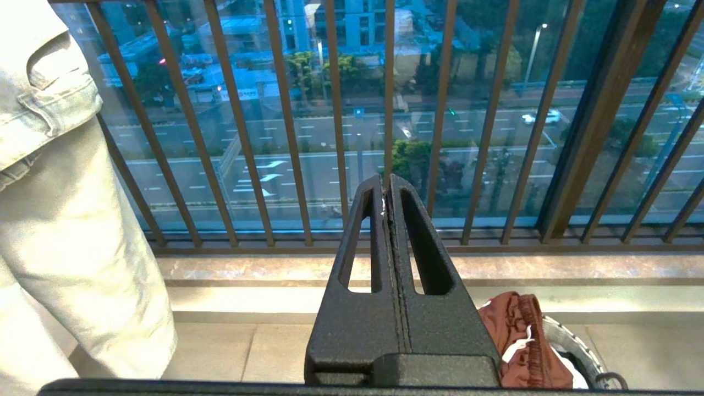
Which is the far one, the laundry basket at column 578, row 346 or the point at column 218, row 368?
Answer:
point at column 218, row 368
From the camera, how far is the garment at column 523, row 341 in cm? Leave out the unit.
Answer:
76.8
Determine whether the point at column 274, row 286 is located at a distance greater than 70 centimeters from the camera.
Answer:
yes
